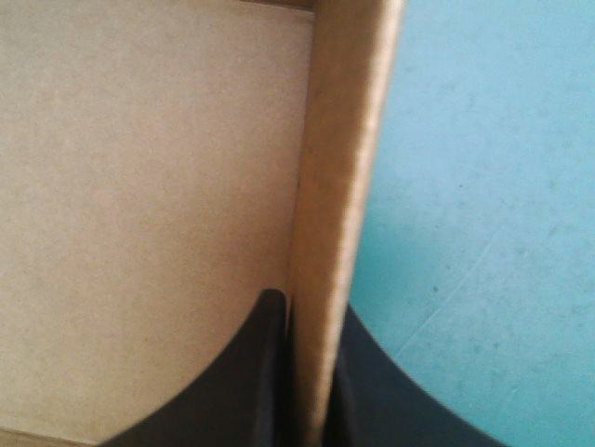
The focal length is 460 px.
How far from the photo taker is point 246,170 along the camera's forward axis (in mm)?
166

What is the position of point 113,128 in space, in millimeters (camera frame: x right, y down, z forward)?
(-65, -26, 165)

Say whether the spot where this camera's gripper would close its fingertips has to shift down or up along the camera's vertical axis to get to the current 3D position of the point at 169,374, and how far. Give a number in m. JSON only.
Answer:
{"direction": "down", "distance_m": 0.034}

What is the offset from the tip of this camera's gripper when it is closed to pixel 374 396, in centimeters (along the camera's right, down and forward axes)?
(1.1, -0.1, -4.9)

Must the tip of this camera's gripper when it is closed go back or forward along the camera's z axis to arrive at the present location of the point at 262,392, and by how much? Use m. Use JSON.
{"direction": "back", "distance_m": 0.049}

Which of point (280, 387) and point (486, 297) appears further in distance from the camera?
point (486, 297)

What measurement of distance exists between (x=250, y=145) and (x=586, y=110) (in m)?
0.12

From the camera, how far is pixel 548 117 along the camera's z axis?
0.550ft

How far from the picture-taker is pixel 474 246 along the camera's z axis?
173 millimetres

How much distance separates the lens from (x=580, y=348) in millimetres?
174

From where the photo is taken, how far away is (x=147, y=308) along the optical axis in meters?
0.17

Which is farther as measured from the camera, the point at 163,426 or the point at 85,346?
the point at 85,346

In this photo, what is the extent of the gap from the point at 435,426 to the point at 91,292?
146 millimetres

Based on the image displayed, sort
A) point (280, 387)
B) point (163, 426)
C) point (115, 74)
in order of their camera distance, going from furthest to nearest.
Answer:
point (115, 74)
point (280, 387)
point (163, 426)

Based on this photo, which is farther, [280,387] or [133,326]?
[133,326]

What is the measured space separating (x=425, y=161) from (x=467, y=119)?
21mm

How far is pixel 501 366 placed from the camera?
0.579 feet

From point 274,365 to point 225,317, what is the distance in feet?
0.30

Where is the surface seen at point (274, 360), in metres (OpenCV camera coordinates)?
(-0.004, 0.030, 0.086)

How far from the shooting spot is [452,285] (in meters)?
0.17

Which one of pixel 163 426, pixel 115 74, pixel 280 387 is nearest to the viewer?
pixel 163 426

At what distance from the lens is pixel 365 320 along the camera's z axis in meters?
0.18

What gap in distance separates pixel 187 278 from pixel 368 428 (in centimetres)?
12.0

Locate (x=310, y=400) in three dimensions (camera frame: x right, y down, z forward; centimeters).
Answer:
(0.3, 3.8, 8.8)

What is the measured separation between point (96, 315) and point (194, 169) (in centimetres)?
6.8

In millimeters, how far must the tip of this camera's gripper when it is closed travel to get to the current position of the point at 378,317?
64

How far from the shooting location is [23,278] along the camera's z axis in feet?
0.57
